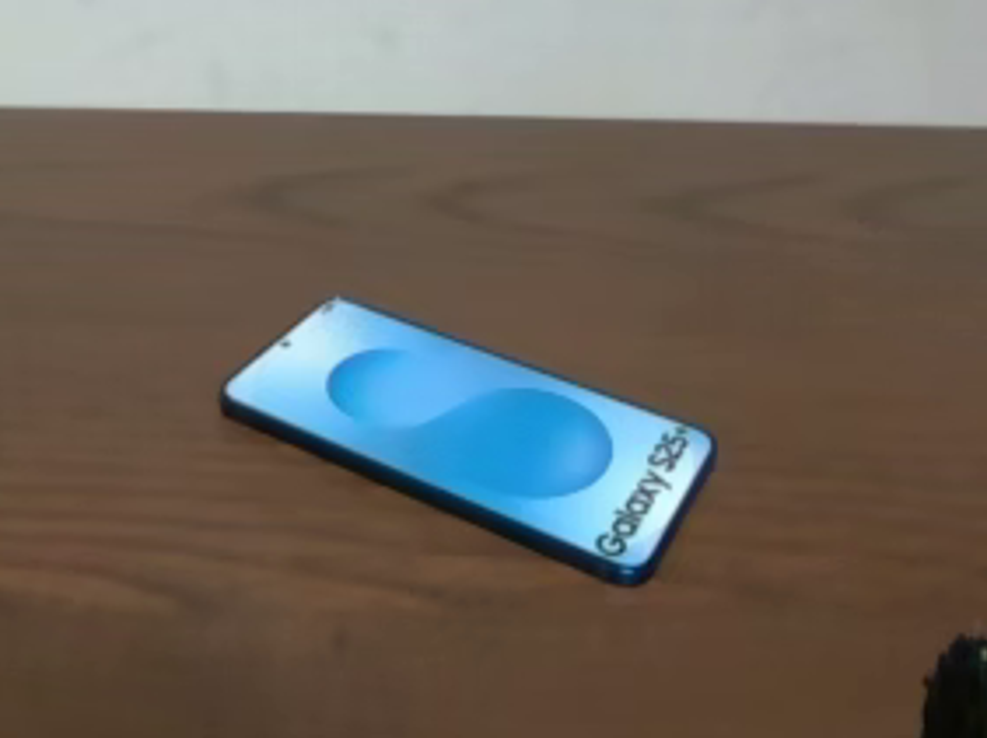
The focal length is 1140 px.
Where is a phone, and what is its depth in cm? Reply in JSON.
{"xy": [554, 463], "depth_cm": 37.1}
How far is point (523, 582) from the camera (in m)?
0.334
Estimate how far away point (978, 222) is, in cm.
54.5
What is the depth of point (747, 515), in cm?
36.2
